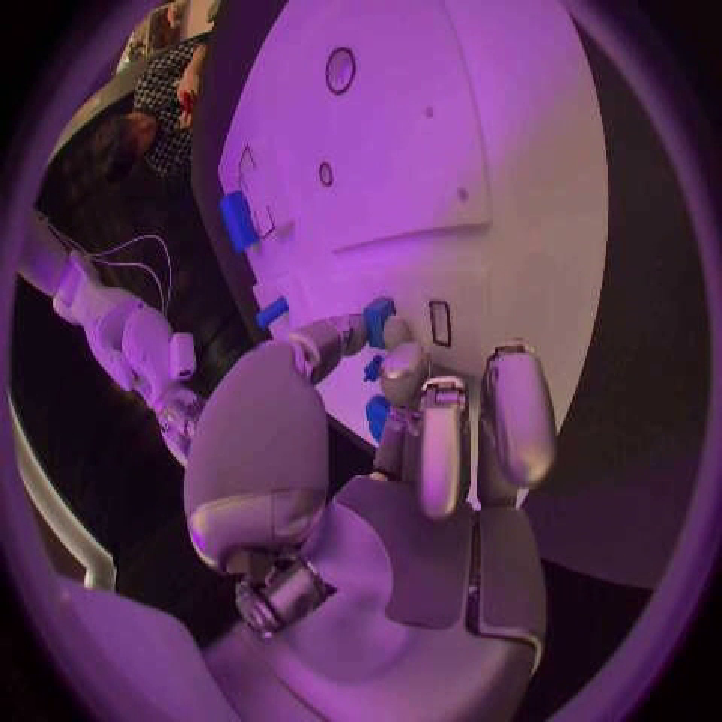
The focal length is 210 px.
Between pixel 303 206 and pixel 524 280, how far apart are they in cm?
15.3

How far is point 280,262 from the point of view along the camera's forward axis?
203 mm

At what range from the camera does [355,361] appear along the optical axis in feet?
0.650

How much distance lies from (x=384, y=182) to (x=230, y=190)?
0.256 m

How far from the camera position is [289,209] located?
5.86 inches

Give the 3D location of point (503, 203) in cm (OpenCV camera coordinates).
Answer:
(6.0, -5.5, 6.6)

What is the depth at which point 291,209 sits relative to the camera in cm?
14.9

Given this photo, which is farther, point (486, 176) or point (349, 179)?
point (349, 179)

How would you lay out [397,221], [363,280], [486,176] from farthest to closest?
1. [363,280]
2. [397,221]
3. [486,176]

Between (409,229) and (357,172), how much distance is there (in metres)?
0.041

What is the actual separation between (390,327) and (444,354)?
36 mm

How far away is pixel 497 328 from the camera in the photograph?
0.093m

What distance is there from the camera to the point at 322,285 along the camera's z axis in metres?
0.169

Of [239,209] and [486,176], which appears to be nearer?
[486,176]

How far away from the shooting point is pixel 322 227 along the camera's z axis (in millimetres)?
133

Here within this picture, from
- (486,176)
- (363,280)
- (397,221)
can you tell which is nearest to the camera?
(486,176)

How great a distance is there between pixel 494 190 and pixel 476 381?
0.275 feet

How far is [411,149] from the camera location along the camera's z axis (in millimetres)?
72

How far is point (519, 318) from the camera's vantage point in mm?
84

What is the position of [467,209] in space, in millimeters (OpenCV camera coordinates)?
(43, -52, 72)

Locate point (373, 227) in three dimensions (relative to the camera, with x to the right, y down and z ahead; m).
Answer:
(0.004, -0.061, 0.106)

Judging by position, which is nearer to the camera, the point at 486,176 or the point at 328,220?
the point at 486,176

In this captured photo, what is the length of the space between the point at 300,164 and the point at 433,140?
100mm
